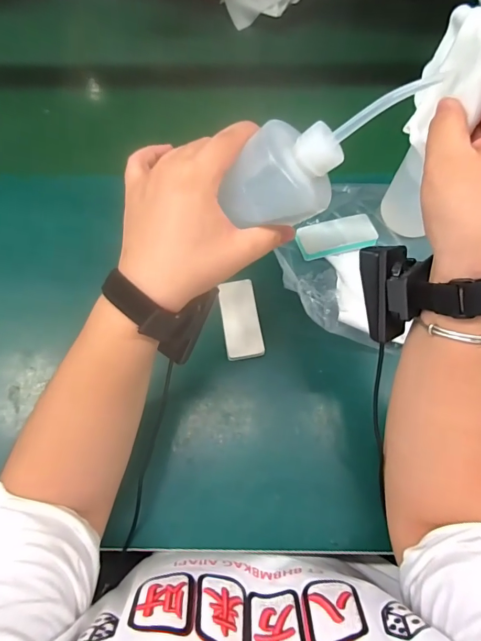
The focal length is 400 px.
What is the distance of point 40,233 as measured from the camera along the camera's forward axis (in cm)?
50.9

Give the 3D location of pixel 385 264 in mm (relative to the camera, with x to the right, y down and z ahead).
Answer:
(104, -40, 285)

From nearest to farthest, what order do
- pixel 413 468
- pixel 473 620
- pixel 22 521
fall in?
pixel 473 620, pixel 22 521, pixel 413 468

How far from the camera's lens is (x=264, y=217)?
0.286 metres

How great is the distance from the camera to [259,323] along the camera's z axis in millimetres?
445

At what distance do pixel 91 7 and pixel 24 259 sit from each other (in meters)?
0.553

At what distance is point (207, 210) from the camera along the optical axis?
0.271 m

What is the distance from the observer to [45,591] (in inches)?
10.19

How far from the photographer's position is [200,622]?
25.4 centimetres

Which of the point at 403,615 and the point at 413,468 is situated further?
the point at 413,468

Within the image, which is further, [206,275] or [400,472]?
[400,472]

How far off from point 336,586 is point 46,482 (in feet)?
0.758

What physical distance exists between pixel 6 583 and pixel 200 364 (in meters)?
0.241

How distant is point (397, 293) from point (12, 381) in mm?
402

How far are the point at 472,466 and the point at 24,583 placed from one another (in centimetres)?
31.8

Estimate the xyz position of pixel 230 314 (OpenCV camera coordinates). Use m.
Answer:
(-0.011, -0.007, 0.447)

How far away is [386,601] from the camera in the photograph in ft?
0.936

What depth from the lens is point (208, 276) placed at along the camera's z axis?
0.283 meters

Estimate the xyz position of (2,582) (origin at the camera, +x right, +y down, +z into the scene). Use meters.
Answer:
(-0.150, 0.166, 0.252)

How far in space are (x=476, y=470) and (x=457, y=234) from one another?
0.578 ft

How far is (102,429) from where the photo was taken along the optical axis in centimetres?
30.9

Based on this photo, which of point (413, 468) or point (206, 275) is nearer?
point (206, 275)

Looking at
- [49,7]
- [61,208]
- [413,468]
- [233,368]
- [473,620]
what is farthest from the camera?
[49,7]
